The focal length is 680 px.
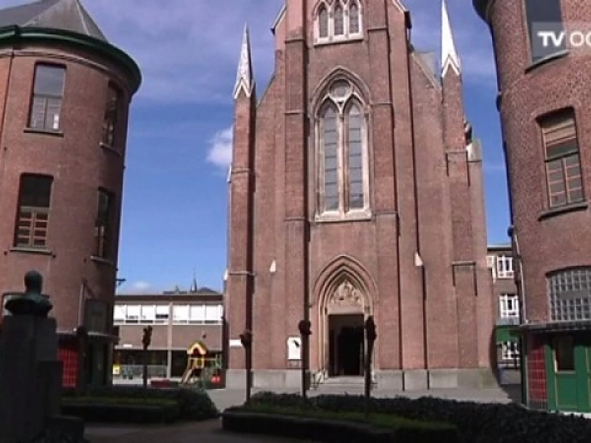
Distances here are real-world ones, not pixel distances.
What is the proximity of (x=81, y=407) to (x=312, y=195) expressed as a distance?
64.0ft

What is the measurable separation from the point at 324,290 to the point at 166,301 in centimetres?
2676

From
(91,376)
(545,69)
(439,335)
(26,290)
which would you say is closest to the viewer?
(26,290)

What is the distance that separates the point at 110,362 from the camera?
24.7 meters

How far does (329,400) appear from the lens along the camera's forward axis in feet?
43.1

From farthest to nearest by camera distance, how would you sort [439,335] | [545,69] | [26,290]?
[439,335] → [545,69] → [26,290]

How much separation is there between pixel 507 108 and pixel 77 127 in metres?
14.5

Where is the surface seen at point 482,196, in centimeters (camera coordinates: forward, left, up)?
(3335, -915, 121)

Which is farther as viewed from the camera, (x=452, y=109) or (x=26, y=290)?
(x=452, y=109)

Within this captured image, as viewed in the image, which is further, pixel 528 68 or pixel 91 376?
pixel 91 376

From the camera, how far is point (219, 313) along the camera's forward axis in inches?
2159

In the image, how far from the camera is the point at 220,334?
53559mm

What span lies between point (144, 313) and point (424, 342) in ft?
104

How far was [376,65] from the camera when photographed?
33.2m

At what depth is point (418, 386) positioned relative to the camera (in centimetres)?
2922

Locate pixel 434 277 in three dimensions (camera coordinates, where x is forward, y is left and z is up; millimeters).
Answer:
(30957, -6319, -2540)

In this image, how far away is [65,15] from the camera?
1025 inches

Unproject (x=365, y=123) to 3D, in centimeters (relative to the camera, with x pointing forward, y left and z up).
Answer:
(3363, -345, 484)

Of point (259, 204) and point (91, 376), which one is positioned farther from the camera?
point (259, 204)

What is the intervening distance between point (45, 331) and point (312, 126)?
26.0m

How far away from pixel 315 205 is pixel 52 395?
81.3 ft

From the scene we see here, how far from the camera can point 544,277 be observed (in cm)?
1824

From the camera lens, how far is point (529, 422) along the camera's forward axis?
27.0 feet
